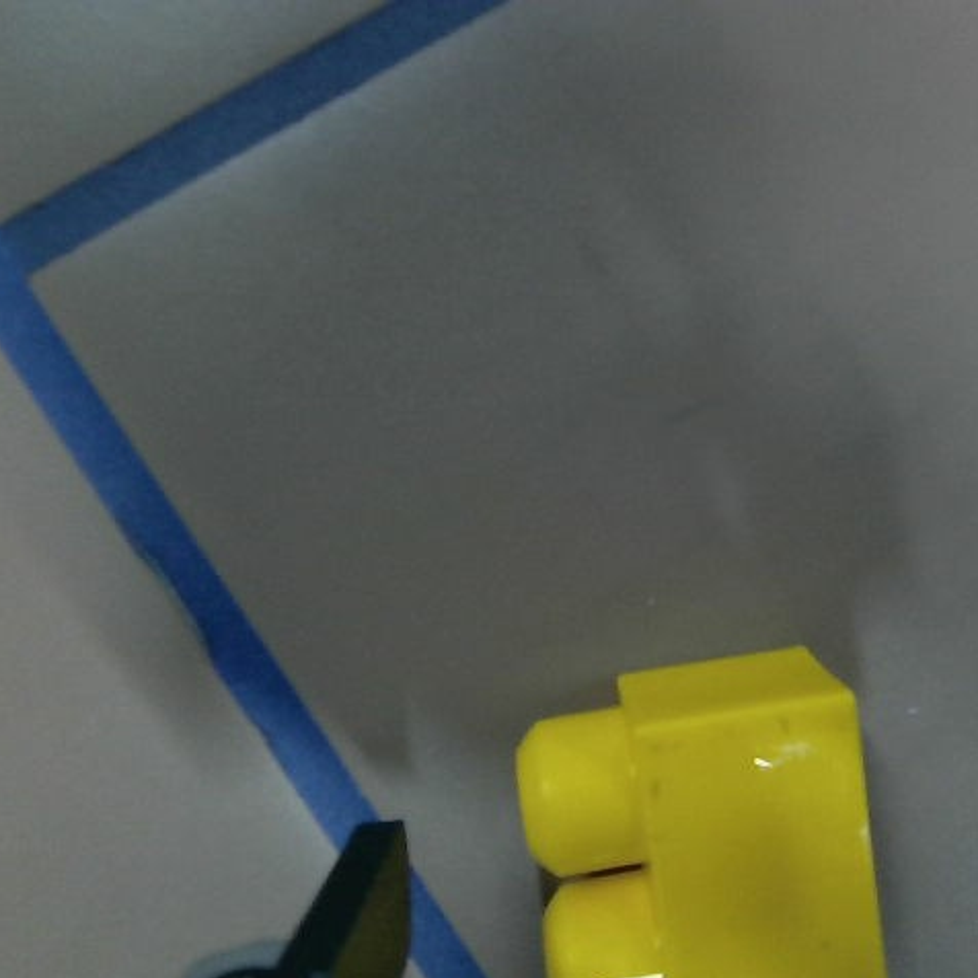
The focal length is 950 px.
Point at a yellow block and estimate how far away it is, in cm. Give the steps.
Pixel: (718, 781)
Edges: (530, 849), (865, 813)
Size in the image = √((865 - 530)² + (849 - 813)²) = 337 px
Physical size ≈ 5.7 cm
Distance from the camera = focal length · physical size / size in the image = 950 · 5.7 / 337 = 16.1 cm
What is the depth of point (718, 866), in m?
0.159
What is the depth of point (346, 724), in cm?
18.0
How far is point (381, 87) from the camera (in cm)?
17.0
